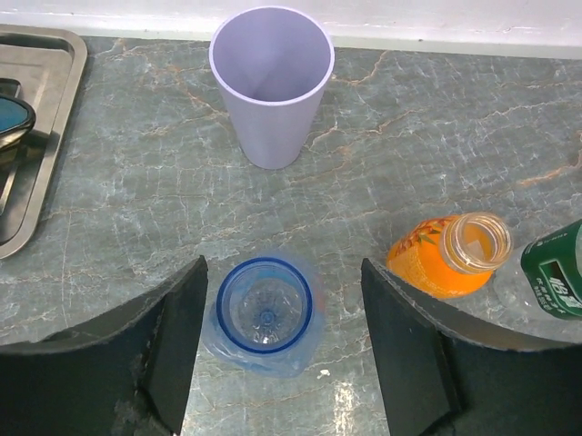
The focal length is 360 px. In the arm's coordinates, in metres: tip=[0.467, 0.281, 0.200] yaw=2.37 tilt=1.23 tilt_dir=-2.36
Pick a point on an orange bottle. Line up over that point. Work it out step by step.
Orange bottle: pixel (449, 256)
Where the gripper would land: (280, 312)
Gap right in the picture ≈ 0.112 m
Gap up in the picture ≈ 0.025 m
Picture right, in the arm's axes = (cos(yaw), sin(yaw)) = (cos(2.37), sin(2.37)) = (-0.717, 0.697)
Picture up, in the arm's axes = (-sin(yaw), cos(yaw)) = (-0.697, -0.717)
Move = gap right * picture right + gap up * picture up = 0.112 * (-0.717, 0.697) + 0.025 * (-0.697, -0.717) = (-0.098, 0.060) m
Target = tip + move = (0.467, 0.281) + (-0.098, 0.060) = (0.369, 0.341) m
Length of the move = sqrt((-0.098)^2 + 0.060^2) = 0.115 m
Lined up to begin with (within 0.02 m)? 0.115 >= 0.02, so no
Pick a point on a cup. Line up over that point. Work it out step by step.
Cup: pixel (271, 54)
Where the gripper would land: (280, 312)
Gap right in the picture ≈ -0.008 m
Gap up in the picture ≈ 0.196 m
Picture right, in the arm's axes = (cos(yaw), sin(yaw)) = (cos(2.37), sin(2.37)) = (-0.717, 0.697)
Picture up, in the arm's axes = (-sin(yaw), cos(yaw)) = (-0.697, -0.717)
Move = gap right * picture right + gap up * picture up = -0.008 * (-0.717, 0.697) + 0.196 * (-0.697, -0.717) = (-0.131, -0.146) m
Target = tip + move = (0.467, 0.281) + (-0.131, -0.146) = (0.336, 0.135) m
Length of the move = sqrt((-0.131)^2 + (-0.146)^2) = 0.196 m
Lined up to begin with (within 0.02 m)? 0.196 >= 0.02, so no
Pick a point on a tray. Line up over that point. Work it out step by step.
Tray: pixel (41, 59)
Where the gripper would land: (280, 312)
Gap right in the picture ≈ -0.261 m
Gap up in the picture ≈ 0.269 m
Picture right, in the arm's axes = (cos(yaw), sin(yaw)) = (cos(2.37), sin(2.37)) = (-0.717, 0.697)
Picture up, in the arm's axes = (-sin(yaw), cos(yaw)) = (-0.697, -0.717)
Move = gap right * picture right + gap up * picture up = -0.261 * (-0.717, 0.697) + 0.269 * (-0.697, -0.717) = (0.000, -0.375) m
Target = tip + move = (0.467, 0.281) + (0.000, -0.375) = (0.467, -0.094) m
Length of the move = sqrt(0.000^2 + (-0.375)^2) = 0.375 m
Lined up to begin with (within 0.02 m)? 0.375 >= 0.02, so no
